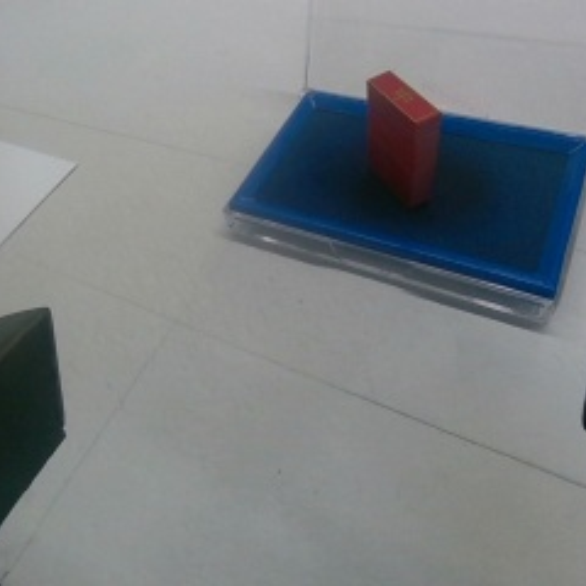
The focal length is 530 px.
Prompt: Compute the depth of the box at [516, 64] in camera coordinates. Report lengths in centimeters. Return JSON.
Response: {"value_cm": 28}

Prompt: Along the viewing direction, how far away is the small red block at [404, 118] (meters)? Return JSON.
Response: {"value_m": 0.19}

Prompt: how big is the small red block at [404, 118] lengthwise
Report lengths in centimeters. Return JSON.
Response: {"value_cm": 5}

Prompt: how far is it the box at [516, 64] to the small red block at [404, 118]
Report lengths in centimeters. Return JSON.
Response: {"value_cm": 13}

